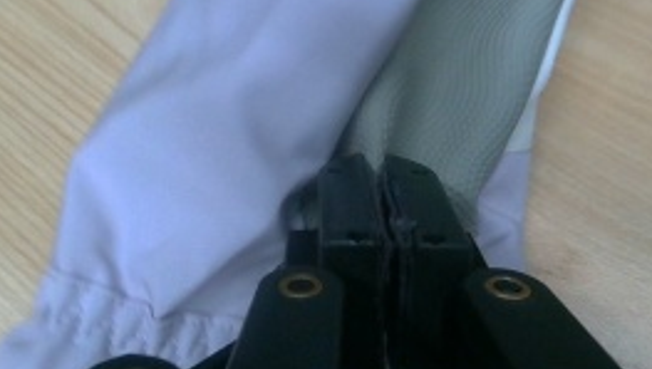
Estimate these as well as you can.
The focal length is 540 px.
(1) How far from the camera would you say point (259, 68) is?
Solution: around 89 mm
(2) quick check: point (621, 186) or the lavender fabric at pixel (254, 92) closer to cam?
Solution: the lavender fabric at pixel (254, 92)
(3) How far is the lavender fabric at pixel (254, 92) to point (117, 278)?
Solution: around 41 mm
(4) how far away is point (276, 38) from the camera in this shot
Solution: around 89 mm
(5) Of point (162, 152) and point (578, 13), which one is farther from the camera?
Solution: point (578, 13)
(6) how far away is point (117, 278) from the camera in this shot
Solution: around 94 mm
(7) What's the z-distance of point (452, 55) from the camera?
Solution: around 107 mm
